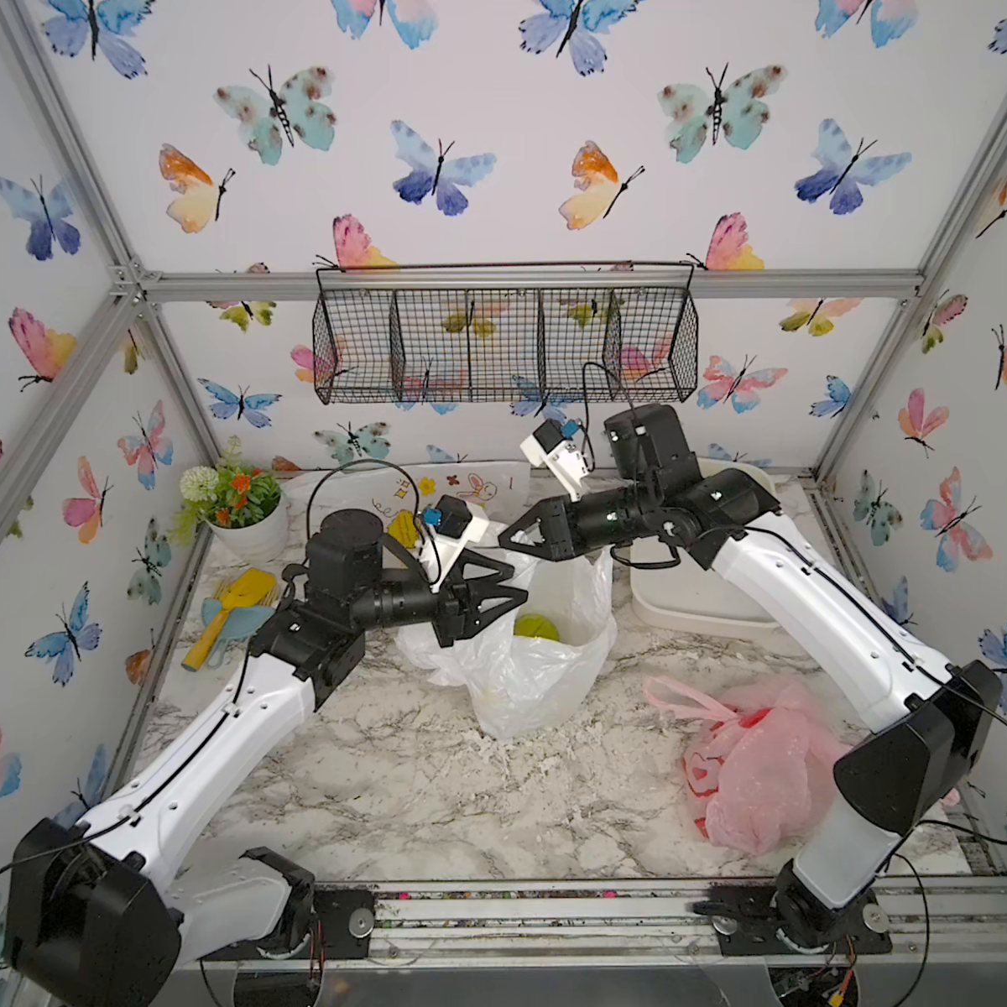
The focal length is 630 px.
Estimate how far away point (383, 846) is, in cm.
81.6
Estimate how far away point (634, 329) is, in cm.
99.4
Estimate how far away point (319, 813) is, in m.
0.839
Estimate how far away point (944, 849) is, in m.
0.809
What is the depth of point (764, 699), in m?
0.771
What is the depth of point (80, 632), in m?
0.876
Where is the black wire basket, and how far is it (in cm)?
(398, 334), 99.7 cm
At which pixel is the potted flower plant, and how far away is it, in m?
(237, 502), 0.976 m
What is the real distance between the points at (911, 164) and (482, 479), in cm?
76.9
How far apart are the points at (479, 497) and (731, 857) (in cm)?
66.9
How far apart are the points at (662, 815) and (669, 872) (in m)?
0.068
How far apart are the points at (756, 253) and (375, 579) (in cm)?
76.5
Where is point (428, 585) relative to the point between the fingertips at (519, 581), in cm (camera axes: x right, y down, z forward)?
-9.4, -0.1, -5.8
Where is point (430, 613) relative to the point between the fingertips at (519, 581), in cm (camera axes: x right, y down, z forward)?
-9.2, 2.8, -5.5
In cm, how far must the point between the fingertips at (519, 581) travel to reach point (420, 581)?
11.7
